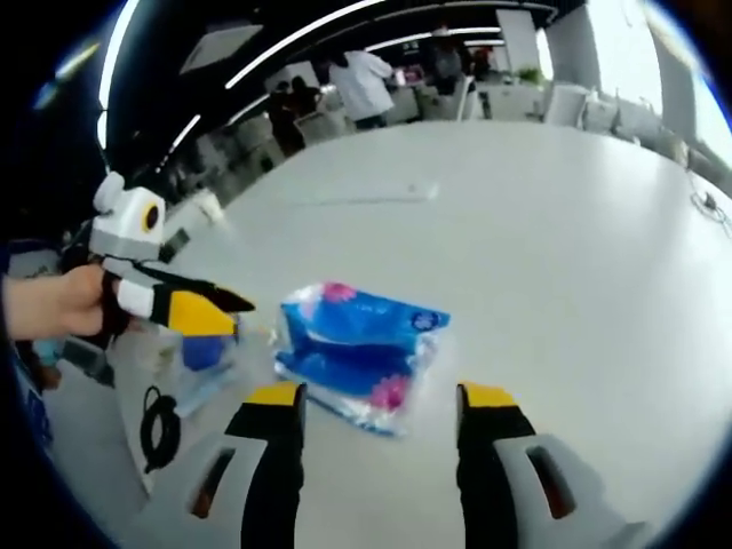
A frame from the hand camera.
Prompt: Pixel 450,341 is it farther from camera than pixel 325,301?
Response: no

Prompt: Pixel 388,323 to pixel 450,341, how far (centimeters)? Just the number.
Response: 5.2

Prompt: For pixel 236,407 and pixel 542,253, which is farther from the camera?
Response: pixel 542,253

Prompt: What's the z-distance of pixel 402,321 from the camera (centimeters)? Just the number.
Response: 19.2

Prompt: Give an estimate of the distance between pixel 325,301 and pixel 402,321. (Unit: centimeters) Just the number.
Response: 7.8

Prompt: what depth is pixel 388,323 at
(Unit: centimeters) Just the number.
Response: 19.6

